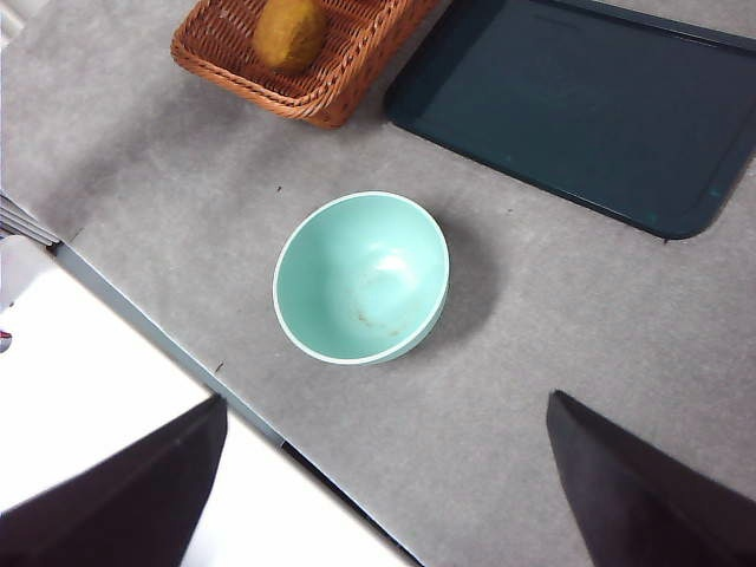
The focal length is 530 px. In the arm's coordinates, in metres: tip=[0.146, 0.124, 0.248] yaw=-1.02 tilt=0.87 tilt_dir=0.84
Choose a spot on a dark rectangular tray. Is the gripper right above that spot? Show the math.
Dark rectangular tray: pixel (618, 109)
Spot straight below the gripper: (511, 492)
Gap right in the image ≈ 0.103 m
Gap up in the image ≈ 0.257 m
Image right, in the arm's axes = (cos(yaw), sin(yaw)) = (cos(-1.02), sin(-1.02)) = (0.523, -0.852)
Image up, in the arm's axes = (-sin(yaw), cos(yaw)) = (0.852, 0.523)
Move = gap right · image right + gap up · image up = 0.103 · (0.523, -0.852) + 0.257 · (0.852, 0.523) = (0.273, 0.047) m
Goal = tip + move = (0.146, 0.124) + (0.273, 0.047) = (0.419, 0.171) m
Length of the move = √(0.273² + 0.047²) = 0.277 m
Lined up (within 0.02 m)? 0.277 ≥ 0.02, so no
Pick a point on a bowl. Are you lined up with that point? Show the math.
Bowl: pixel (360, 280)
Spot straight below the gripper: (511, 492)
Gap right in the image ≈ -0.094 m
Gap up in the image ≈ 0.148 m
Image right, in the arm's axes = (cos(yaw), sin(yaw)) = (cos(-1.02), sin(-1.02)) = (0.523, -0.852)
Image up, in the arm's axes = (-sin(yaw), cos(yaw)) = (0.852, 0.523)
Move = gap right · image right + gap up · image up = -0.094 · (0.523, -0.852) + 0.148 · (0.852, 0.523) = (0.077, 0.157) m
Goal = tip + move = (0.146, 0.124) + (0.077, 0.157) = (0.223, 0.281) m
Length of the move = √(0.077² + 0.157²) = 0.175 m
Lined up (within 0.02 m)? 0.175 ≥ 0.02, so no
